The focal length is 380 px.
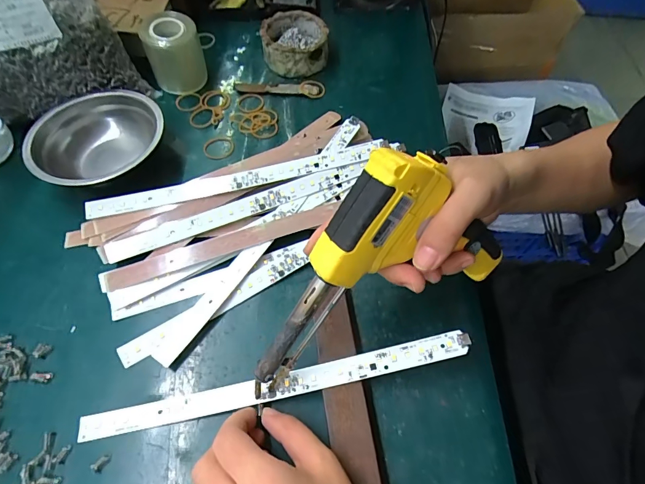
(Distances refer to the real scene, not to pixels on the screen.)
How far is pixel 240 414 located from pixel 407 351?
0.12 metres

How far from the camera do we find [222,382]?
286 millimetres

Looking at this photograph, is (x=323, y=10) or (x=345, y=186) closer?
(x=345, y=186)

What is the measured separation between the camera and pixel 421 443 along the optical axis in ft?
0.85

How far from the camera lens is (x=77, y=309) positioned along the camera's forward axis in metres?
0.32

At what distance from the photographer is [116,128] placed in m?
0.42

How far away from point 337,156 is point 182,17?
0.26 metres

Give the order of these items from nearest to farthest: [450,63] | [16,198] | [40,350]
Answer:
[40,350]
[16,198]
[450,63]

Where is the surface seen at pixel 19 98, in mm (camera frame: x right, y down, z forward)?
(-327, -155, 415)

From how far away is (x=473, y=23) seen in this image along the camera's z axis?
3.503 ft

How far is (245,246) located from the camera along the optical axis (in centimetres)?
33.3

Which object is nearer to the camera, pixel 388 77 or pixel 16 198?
pixel 16 198

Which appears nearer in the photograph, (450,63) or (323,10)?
(323,10)

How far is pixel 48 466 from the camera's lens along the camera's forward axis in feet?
0.84

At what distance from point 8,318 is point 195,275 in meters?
0.16

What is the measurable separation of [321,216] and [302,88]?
0.652 ft

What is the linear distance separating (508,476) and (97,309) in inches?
13.46

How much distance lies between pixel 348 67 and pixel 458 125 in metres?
0.54

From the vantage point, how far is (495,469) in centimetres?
25.0

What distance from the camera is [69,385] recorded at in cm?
28.9

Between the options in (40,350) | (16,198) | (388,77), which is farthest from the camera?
(388,77)

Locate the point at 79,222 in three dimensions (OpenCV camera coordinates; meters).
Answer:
(-0.234, -0.019, 0.366)

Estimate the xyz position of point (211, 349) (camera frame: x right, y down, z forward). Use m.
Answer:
(-0.089, 0.086, 0.300)
